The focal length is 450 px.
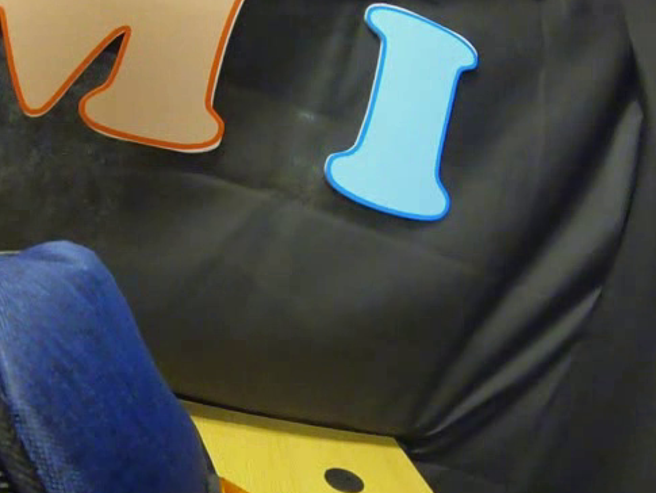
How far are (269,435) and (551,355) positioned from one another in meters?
0.51

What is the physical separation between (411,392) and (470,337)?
0.12 m

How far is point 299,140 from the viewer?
45.3 cm

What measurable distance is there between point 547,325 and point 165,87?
66.6cm

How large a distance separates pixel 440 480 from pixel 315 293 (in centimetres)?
48.8

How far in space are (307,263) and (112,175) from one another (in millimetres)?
233

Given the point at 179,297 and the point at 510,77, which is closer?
the point at 179,297

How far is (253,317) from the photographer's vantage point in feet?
1.54

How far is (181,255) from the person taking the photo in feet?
1.41

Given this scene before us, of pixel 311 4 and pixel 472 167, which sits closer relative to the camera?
pixel 311 4

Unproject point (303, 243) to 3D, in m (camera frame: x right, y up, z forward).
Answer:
(-0.026, 0.004, 0.473)

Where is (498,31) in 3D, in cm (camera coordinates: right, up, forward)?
(27.3, 35.3, 53.0)

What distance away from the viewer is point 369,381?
547 mm

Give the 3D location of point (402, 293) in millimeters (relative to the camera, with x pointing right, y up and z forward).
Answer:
(93, -62, 528)

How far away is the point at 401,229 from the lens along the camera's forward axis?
51.0 cm

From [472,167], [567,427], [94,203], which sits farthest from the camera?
[567,427]

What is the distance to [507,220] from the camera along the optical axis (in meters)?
0.57

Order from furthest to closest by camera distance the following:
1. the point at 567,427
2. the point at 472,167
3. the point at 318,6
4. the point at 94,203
the point at 567,427, the point at 472,167, the point at 318,6, the point at 94,203

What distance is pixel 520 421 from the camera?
0.69 meters

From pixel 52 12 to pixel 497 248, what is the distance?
60.8 cm

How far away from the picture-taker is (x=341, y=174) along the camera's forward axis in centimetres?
47.3

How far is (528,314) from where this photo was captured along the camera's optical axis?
0.62 m

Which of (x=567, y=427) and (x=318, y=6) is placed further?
(x=567, y=427)
